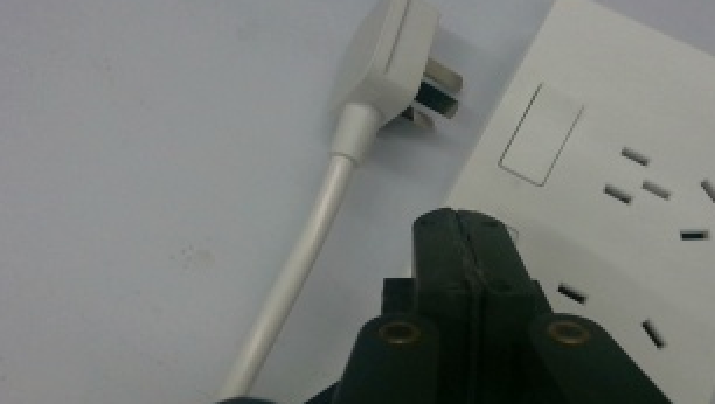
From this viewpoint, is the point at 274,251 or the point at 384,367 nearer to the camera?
the point at 384,367

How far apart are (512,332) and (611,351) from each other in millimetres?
14

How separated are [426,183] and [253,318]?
0.229 ft

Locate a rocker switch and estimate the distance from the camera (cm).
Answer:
(540, 134), 14.1 cm

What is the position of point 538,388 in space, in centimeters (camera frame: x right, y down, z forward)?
(2.4, 2.5, 6.4)

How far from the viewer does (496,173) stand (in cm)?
13.9

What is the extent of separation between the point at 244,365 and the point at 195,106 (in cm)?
9.5

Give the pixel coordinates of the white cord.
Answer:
[290, 262]

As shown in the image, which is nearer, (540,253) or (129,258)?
(540,253)

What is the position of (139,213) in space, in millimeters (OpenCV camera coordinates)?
(-71, 4, 175)

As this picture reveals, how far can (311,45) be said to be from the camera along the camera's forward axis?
18.6cm

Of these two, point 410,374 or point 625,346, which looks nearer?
point 410,374

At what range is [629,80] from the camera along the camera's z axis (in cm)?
14.3

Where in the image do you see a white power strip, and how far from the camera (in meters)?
[627,209], 0.132 meters

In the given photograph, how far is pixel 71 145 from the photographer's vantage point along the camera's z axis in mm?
185

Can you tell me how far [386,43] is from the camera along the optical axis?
14.2cm

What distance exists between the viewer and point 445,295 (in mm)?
75

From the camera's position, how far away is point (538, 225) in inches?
5.27

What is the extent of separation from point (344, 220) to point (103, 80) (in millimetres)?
101

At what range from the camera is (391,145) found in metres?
0.172
